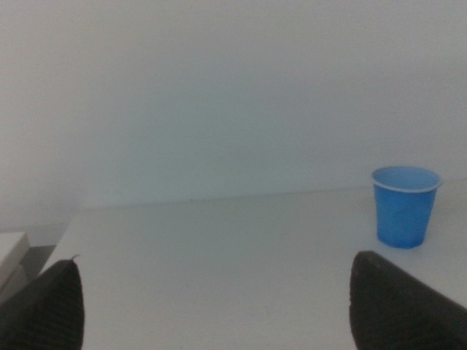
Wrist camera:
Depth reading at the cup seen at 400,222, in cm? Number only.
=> 48.1
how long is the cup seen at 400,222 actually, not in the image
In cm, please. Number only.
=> 9.4
